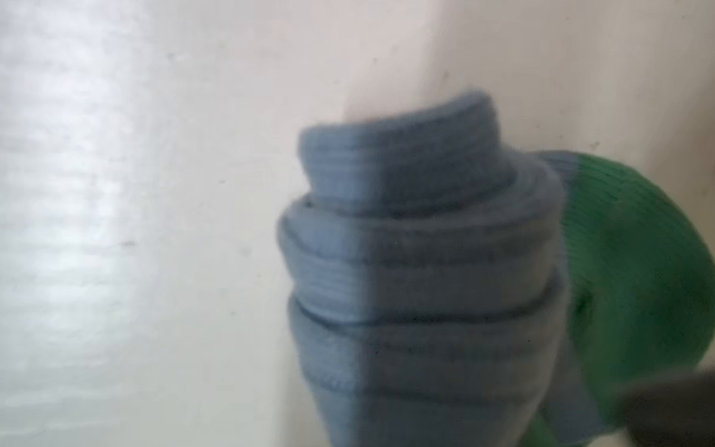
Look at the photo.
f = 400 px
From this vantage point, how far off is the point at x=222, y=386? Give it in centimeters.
Depth: 10.5 centimeters.
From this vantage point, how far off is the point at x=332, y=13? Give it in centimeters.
The camera is 8.9 centimeters from the point at x=332, y=13.
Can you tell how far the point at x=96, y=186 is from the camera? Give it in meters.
I'd say 0.091 meters.
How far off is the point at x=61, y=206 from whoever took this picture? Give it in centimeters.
I'd estimate 9.1 centimeters.
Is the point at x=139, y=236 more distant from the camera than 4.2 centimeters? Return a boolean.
True
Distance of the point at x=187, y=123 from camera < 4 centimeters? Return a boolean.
False
